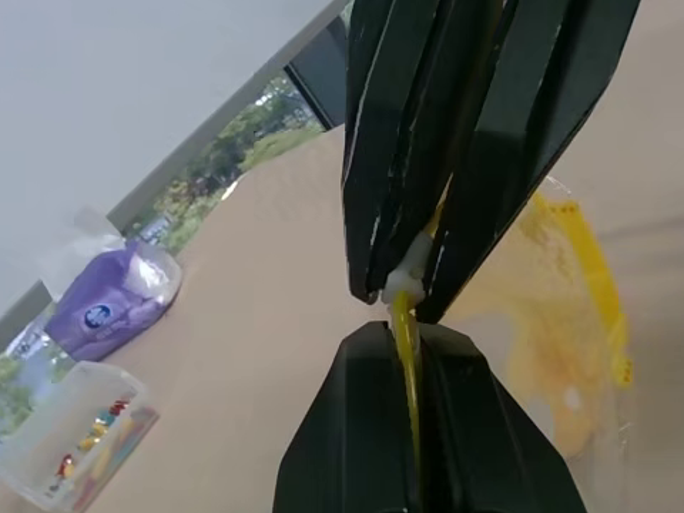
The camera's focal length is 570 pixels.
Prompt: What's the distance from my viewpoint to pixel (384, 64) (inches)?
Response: 3.0 inches.

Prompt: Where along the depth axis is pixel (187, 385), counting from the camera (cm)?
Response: Roughly 39.7 centimetres.

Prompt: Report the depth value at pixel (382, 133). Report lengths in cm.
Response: It's about 7.8 centimetres away.

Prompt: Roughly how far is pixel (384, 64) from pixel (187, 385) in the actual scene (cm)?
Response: The distance is about 36.0 centimetres.

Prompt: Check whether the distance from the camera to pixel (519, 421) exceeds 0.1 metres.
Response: No

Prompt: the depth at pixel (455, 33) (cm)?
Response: Estimated at 7.6 centimetres.

